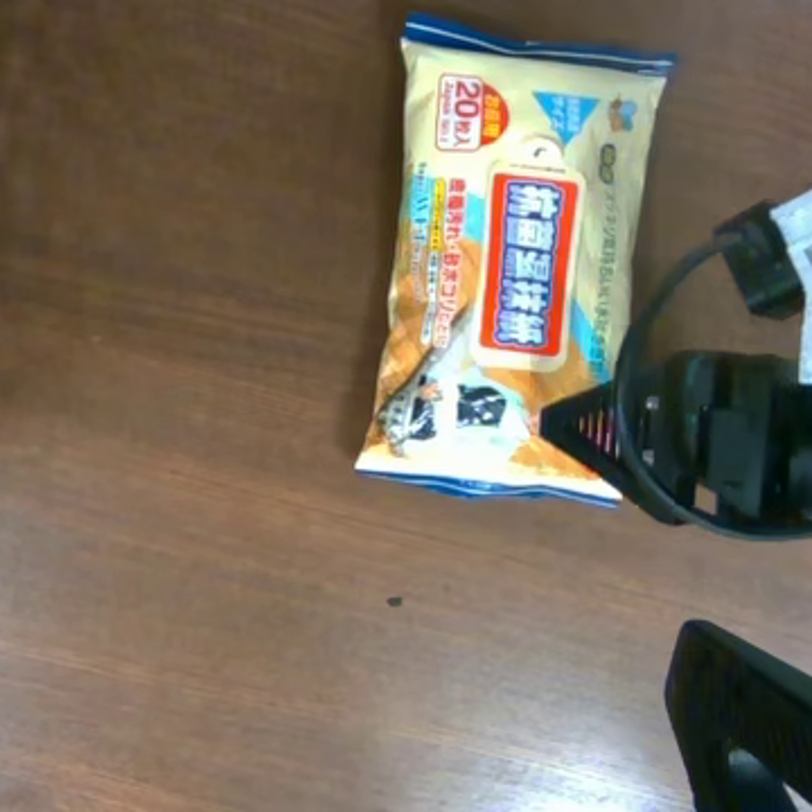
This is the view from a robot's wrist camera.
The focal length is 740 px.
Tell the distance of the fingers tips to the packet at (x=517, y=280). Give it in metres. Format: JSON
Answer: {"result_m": 0.289}
